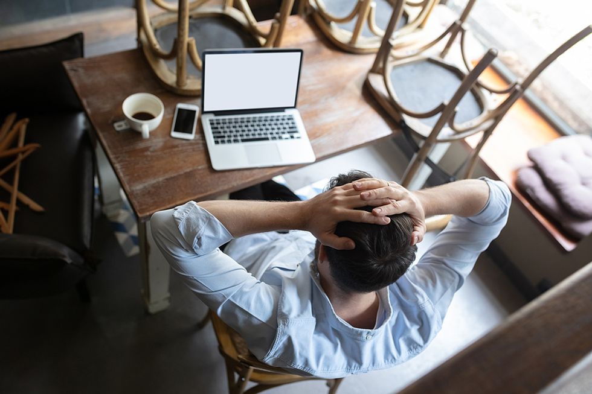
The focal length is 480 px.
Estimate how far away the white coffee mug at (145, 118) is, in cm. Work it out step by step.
Endpoints: (144, 92), (144, 138)
Real size ≈ 14.3 cm
Apparent size = 138 - 92 = 46 px
Distance = focal length * real size / apparent size = 480 * 14.3 / 46 = 149.2 cm
